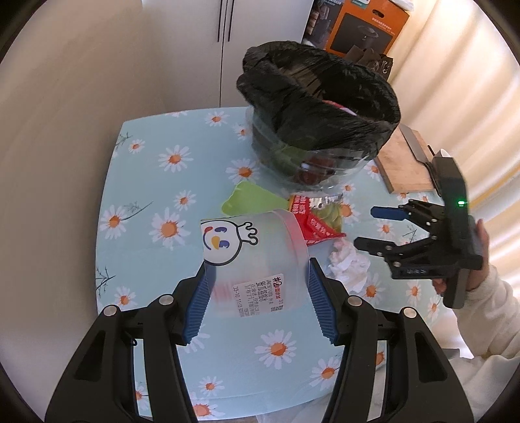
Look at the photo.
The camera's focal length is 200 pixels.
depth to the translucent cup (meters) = 0.11
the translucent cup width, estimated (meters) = 0.05
